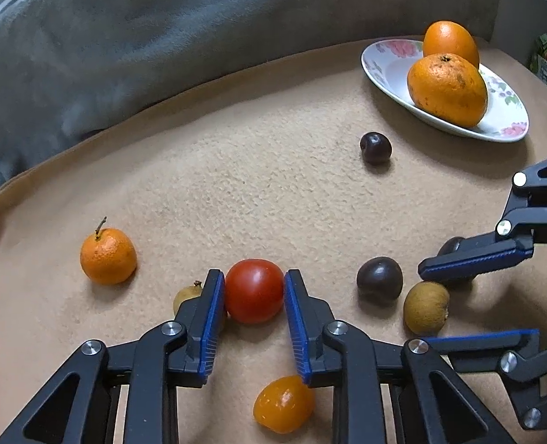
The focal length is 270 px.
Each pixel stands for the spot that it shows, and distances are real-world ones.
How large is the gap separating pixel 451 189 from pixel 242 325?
0.523 feet

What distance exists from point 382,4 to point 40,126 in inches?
15.42

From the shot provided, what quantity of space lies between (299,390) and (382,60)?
0.279 metres

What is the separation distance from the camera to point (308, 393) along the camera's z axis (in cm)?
9.7

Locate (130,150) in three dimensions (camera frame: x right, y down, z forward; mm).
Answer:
(-126, -62, 208)

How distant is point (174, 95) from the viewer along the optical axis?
0.219 m

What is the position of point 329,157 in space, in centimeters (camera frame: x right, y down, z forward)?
(3.9, -4.4, 18.1)

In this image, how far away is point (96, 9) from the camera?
12.7 centimetres

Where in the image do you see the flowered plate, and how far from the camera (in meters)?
(382, 63), 0.217 meters

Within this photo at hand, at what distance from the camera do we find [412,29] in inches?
9.85

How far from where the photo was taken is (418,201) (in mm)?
155

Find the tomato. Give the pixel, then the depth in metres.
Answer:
[254,290], 0.115 metres

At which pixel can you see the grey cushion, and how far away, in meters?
(194,27), 0.169 meters

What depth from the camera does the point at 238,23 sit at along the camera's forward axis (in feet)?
0.585

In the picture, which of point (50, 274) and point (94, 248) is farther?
point (50, 274)

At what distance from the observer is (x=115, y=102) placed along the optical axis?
194 millimetres

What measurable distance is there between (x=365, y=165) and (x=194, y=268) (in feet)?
0.423

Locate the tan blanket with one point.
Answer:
(259, 181)

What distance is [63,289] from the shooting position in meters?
0.145

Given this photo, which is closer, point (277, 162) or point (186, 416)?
point (186, 416)

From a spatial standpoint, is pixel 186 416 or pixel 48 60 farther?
pixel 48 60
